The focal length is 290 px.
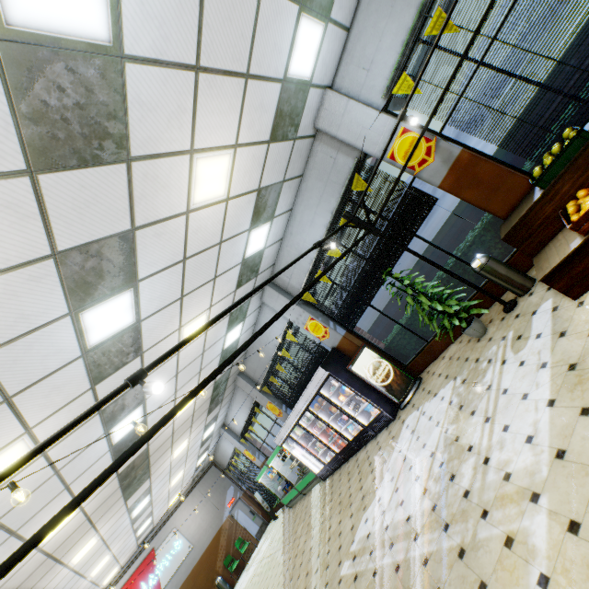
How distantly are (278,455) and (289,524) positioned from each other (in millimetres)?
2595

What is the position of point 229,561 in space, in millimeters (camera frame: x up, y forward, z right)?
(-14043, 15469, -3408)

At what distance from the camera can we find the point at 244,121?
4309 millimetres

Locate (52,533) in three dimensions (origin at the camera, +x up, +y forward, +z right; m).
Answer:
(-5.17, 6.37, -5.23)

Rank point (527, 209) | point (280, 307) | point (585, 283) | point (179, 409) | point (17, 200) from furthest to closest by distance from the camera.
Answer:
point (280, 307), point (527, 209), point (585, 283), point (17, 200), point (179, 409)

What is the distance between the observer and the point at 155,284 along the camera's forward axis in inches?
184

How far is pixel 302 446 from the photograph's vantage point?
1038 cm

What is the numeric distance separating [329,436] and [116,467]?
29.6 ft

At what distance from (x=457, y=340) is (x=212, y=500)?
57.3 feet

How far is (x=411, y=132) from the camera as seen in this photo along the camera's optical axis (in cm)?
527

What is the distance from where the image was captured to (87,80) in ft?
8.11

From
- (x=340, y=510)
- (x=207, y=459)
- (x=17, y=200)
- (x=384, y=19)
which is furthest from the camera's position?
(x=207, y=459)

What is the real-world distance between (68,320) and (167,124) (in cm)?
265

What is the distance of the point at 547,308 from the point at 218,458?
1931cm

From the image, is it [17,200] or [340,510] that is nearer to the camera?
[17,200]

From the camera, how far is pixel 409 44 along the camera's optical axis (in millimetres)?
4848

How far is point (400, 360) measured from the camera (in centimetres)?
823

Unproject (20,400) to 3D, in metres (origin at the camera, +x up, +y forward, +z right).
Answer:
(-1.34, 3.71, -3.45)

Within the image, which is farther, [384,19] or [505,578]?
[384,19]

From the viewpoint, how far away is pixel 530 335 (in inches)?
164

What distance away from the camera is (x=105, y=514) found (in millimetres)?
8398

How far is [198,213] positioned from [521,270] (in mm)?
5949
